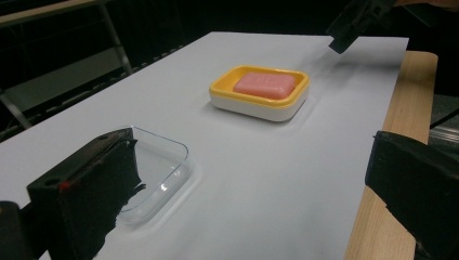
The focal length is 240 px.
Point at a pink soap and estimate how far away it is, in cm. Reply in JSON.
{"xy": [272, 86], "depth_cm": 31.1}
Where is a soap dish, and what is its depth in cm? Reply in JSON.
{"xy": [276, 111], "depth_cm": 29.5}
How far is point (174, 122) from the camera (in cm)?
35.2
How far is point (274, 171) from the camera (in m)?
0.25
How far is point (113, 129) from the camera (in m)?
0.36
